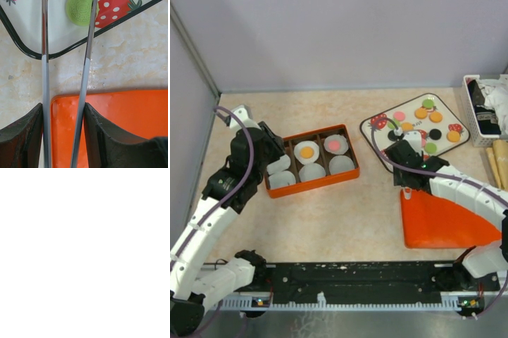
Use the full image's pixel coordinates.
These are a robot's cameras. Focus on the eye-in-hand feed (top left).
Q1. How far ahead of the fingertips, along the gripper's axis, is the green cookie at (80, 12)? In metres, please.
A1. 0.124 metres

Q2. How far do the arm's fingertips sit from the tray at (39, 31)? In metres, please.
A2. 0.117 metres

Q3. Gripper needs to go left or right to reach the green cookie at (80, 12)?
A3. right

